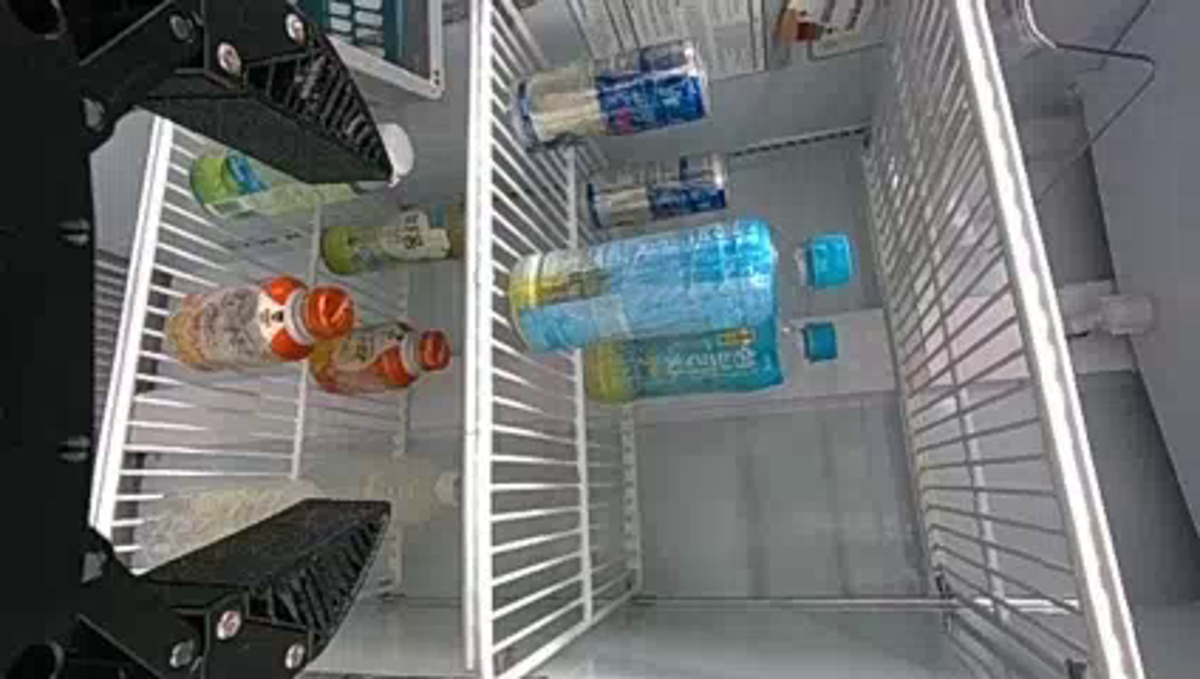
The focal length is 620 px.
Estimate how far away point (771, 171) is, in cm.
68.5
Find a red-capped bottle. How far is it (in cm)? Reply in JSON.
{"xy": [247, 326], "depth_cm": 44.0}
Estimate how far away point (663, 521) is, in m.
0.634
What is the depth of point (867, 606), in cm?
54.0
